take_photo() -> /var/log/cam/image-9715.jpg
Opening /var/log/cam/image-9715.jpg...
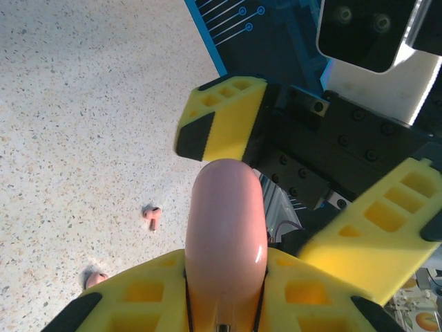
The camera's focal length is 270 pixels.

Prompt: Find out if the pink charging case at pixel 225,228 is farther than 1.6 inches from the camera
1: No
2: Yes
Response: 2

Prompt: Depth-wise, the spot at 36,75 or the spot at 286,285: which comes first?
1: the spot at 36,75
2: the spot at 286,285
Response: 2

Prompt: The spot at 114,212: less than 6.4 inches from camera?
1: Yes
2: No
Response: 2

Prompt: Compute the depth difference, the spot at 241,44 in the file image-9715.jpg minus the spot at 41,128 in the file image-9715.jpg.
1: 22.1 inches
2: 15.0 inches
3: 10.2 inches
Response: 2

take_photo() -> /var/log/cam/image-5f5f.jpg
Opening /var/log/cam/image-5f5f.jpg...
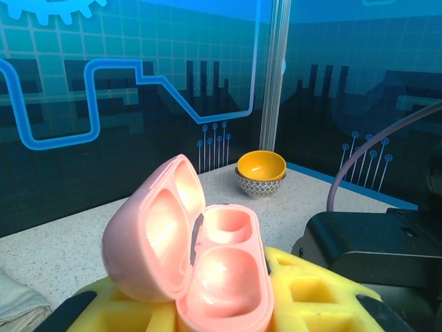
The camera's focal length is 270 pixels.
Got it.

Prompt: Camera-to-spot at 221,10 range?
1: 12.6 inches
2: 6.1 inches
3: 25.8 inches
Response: 3

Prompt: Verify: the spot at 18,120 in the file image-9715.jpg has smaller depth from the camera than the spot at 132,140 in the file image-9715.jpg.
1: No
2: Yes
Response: 2

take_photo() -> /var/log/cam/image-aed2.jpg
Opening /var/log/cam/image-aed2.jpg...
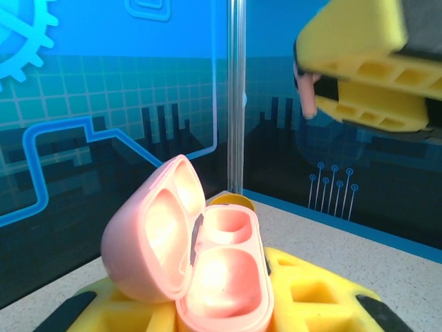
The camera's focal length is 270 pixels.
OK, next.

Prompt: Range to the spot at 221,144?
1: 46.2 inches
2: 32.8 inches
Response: 2

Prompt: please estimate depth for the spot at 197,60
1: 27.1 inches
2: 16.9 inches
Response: 1

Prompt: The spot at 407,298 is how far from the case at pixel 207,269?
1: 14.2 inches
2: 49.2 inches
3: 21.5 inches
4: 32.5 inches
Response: 3

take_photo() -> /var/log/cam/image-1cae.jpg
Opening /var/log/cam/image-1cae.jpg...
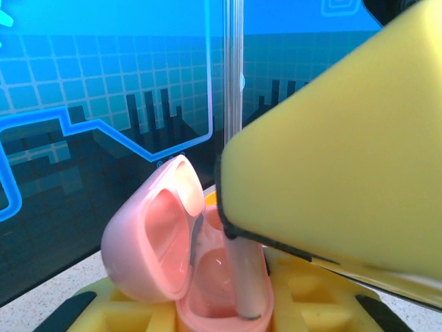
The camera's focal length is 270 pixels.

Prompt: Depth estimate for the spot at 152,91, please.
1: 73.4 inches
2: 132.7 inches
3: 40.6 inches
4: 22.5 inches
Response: 4

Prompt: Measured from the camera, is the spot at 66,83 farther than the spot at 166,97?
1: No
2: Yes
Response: 1

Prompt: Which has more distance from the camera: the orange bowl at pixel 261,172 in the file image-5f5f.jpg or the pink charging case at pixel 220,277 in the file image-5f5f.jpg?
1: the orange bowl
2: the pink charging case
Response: 1

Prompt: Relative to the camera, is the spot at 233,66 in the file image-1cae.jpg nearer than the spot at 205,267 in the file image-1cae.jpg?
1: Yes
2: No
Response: 2

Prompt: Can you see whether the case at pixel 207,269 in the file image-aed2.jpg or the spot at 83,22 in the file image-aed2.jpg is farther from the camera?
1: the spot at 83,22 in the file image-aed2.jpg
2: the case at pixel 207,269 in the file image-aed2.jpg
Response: 1

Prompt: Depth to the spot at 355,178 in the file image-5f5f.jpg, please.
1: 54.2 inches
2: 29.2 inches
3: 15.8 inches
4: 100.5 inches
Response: 2

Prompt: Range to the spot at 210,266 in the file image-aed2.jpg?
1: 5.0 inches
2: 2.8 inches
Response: 2

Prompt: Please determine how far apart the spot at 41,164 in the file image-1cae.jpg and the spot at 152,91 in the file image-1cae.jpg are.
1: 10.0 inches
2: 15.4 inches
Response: 1

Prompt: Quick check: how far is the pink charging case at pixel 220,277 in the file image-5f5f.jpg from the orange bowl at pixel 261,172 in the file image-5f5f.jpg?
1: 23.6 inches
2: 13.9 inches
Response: 1

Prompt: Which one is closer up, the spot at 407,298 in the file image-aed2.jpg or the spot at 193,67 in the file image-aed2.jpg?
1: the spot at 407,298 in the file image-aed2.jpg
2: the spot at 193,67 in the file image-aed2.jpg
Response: 1

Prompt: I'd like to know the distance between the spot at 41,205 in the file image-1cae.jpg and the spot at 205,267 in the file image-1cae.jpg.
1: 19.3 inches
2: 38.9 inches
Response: 1

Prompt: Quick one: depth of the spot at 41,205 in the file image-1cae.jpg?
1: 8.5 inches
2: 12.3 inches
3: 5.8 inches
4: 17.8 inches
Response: 4

